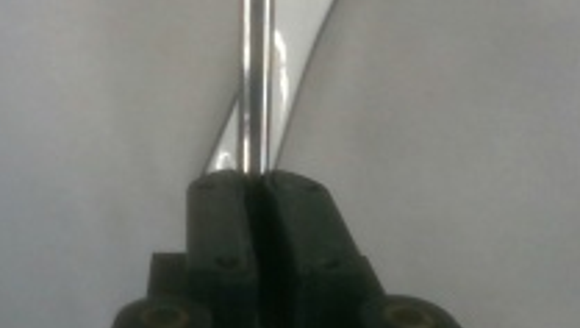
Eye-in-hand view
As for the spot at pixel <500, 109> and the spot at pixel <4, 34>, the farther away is the spot at pixel <500, 109>.
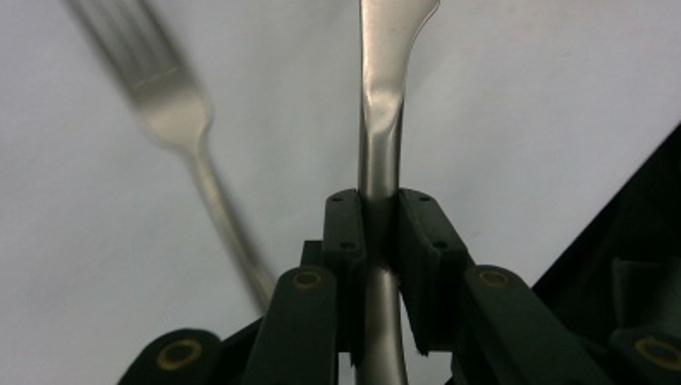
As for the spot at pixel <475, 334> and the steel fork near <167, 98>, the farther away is the steel fork near <167, 98>.
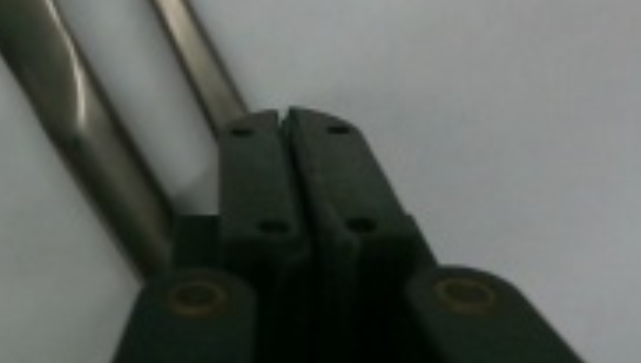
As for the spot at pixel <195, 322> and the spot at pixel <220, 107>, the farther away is the spot at pixel <220, 107>.
